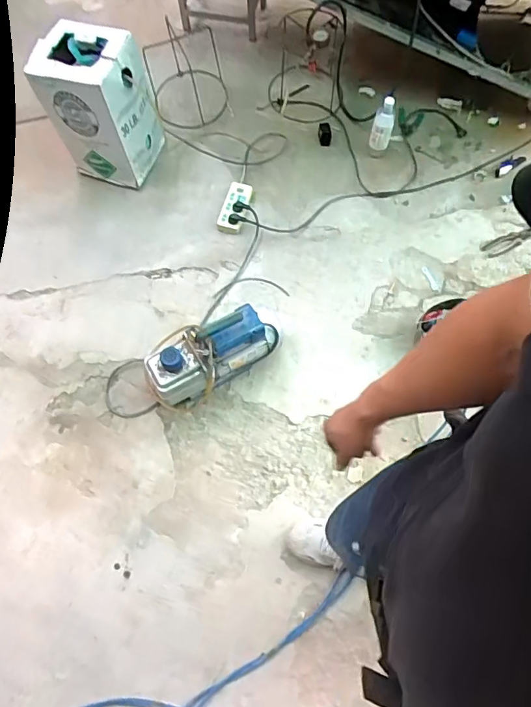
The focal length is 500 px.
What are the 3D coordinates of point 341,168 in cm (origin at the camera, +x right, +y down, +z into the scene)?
(25.4, -61.4, 164.9)

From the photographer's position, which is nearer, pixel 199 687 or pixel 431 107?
pixel 199 687

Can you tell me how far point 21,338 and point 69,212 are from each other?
0.411m

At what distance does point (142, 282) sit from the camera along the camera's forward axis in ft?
5.057

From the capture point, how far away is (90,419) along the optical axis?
4.549ft

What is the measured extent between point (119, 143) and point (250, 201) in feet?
1.417

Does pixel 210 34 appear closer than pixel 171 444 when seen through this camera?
No

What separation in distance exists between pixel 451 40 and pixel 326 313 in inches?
37.19

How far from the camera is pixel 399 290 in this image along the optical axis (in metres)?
1.528

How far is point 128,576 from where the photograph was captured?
1248 mm

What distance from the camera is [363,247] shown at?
156.3 cm

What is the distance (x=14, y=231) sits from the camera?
1.566m

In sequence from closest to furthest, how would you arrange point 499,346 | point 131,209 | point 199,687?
point 499,346, point 199,687, point 131,209

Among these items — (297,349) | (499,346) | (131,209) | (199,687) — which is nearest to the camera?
(499,346)

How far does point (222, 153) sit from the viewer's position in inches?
68.05

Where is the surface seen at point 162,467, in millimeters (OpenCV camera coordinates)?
(-278, 307, 1338)

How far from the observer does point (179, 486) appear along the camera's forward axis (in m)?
1.324

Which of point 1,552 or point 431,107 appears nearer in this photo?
point 1,552

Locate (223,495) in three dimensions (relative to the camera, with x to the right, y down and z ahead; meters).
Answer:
(-0.112, 0.378, 1.321)

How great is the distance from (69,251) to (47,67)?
499mm

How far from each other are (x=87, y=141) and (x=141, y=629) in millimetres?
1365

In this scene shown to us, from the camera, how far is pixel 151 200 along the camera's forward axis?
1.682m

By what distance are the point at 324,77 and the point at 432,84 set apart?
1.212ft
